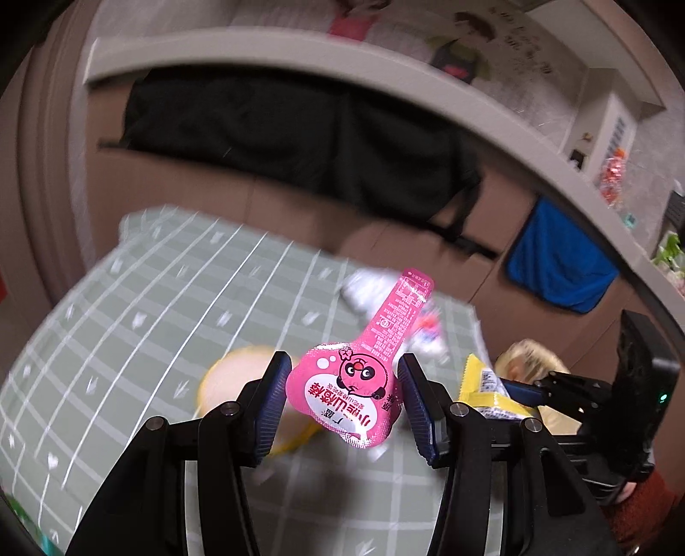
**Quick one: depth of the surface at <308, 442>? (in mm)**
about 206 millimetres

**Depth of the surface at <245, 172> from the viewer? (in mm)**
about 370 millimetres

**Distance between the surface at <276, 269> and the surface at <552, 201> please
(in mm)**
about 481 millimetres

**Measured from the camera, is the surface at <552, 201> farther than the surface at <401, 444>?**
yes

**The surface at <276, 269> is how far from the camera? (in mm)**
about 378 millimetres

**Report the depth value at the surface at <509, 242>. (in mm)**
about 393 millimetres

